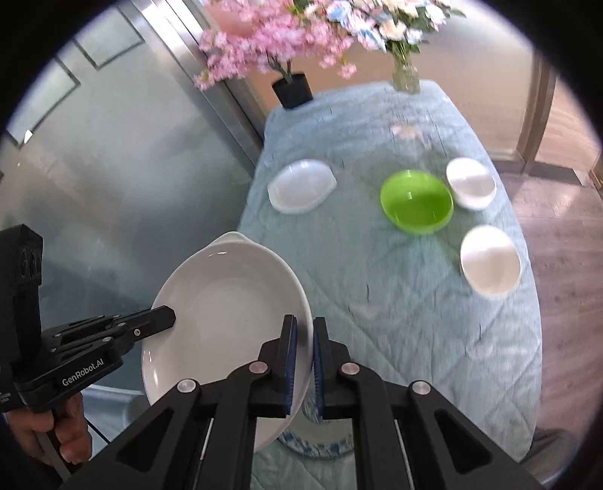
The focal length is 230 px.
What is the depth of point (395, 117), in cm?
51.4
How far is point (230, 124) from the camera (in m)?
0.790
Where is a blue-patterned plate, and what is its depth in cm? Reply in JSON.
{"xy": [319, 441], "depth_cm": 27.4}
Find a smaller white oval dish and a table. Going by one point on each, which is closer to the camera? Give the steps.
Smaller white oval dish: at (301, 185), depth ≈ 50.5 cm
Table: at (414, 301), depth ≈ 32.4 cm
Comparison: 32.4 < 50.5
Closer to the camera: table
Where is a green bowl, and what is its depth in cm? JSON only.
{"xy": [415, 201], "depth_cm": 38.0}
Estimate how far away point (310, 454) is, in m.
0.266
